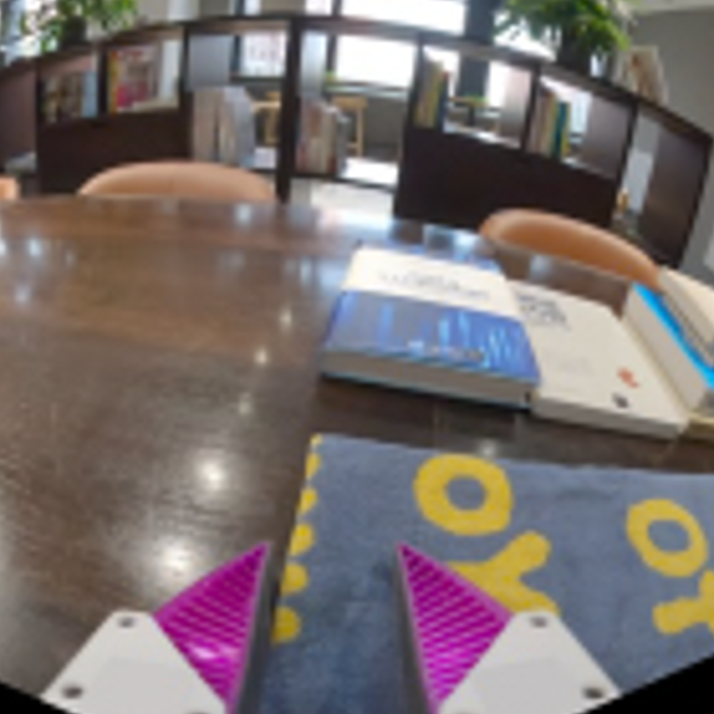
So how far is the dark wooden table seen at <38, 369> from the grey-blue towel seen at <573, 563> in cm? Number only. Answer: 37.5
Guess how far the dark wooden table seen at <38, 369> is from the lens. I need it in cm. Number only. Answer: 27.3
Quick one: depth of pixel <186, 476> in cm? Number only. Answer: 22.5
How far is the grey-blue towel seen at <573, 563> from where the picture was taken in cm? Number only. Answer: 19.4
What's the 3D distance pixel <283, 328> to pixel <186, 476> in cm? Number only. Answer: 16.2
